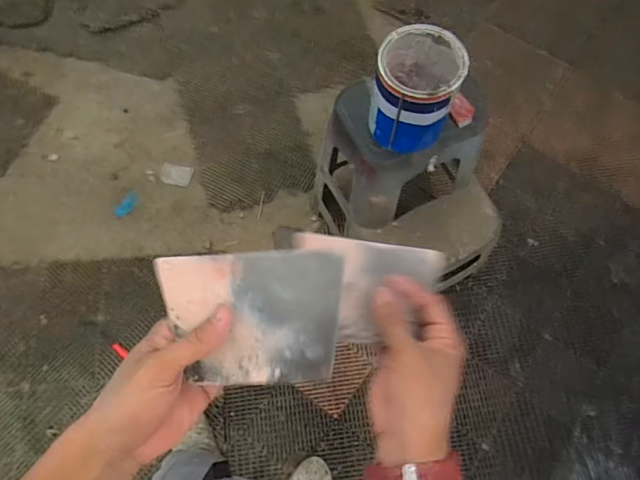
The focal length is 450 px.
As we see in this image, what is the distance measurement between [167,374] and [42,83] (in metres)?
1.95

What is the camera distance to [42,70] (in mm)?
1805

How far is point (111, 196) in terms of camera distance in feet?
5.17

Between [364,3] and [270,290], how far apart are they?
1.93 m

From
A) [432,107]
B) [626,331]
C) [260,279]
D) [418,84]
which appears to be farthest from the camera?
[626,331]

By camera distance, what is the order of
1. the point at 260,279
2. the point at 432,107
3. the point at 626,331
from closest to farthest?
the point at 260,279 → the point at 432,107 → the point at 626,331

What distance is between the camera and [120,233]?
1.61 meters

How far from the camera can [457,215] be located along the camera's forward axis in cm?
124.6

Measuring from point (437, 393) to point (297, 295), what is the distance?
0.14 metres

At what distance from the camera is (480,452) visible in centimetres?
133.6

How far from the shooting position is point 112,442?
0.31 m

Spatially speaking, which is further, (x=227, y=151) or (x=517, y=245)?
(x=227, y=151)

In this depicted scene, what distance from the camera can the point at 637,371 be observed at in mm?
1438

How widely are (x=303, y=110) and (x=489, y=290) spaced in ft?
3.21

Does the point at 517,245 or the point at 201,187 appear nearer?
the point at 517,245

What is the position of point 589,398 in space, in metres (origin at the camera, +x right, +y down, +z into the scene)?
(0.833, 0.492, 1.399)

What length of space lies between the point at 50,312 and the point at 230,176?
0.74 metres

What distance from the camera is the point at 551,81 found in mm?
1746

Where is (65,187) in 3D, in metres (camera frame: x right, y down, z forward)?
(-0.907, -0.186, 1.615)

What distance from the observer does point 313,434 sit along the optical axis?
4.495 feet

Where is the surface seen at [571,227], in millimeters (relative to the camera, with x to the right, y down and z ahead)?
(856, -43, 1541)

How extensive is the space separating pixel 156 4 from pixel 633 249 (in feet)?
6.70
